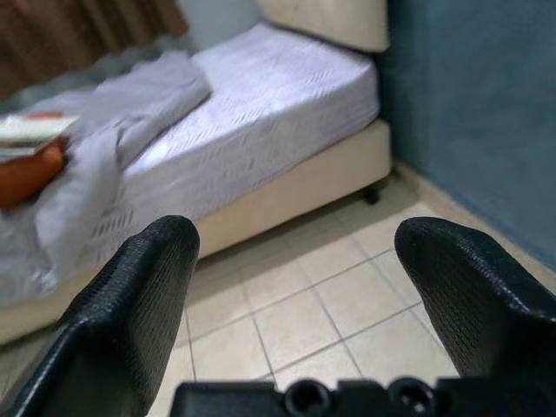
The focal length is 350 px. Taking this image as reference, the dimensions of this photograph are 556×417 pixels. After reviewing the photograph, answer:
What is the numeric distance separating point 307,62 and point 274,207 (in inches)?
17.47

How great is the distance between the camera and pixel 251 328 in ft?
3.03

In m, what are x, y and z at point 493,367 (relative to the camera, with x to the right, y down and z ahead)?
(0.041, 0.031, 0.066)

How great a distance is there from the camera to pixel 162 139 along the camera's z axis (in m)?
0.91

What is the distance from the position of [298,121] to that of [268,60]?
0.38 meters

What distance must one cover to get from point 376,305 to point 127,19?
140.2 cm

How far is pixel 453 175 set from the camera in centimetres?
92.1

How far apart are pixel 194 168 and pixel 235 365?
1.629ft

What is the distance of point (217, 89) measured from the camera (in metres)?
1.10

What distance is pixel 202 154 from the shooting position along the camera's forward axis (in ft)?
2.87

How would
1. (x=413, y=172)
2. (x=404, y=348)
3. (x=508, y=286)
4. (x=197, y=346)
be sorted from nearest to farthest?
(x=508, y=286), (x=404, y=348), (x=197, y=346), (x=413, y=172)

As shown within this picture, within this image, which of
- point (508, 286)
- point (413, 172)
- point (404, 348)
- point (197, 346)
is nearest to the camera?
point (508, 286)

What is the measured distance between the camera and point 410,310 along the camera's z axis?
0.85m

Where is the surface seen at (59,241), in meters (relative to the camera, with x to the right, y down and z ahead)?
(-0.483, 0.081, 0.777)

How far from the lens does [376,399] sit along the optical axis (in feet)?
0.17

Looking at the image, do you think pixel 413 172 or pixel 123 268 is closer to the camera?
pixel 123 268

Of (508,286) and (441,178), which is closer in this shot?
(508,286)

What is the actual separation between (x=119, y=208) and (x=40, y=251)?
0.651 feet

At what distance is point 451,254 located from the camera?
0.08 metres

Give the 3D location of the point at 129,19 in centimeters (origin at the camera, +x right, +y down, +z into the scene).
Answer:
(-59.0, -73.8, 139.9)

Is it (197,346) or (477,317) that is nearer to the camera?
(477,317)

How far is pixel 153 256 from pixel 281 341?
870mm

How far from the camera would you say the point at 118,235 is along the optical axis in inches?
34.91
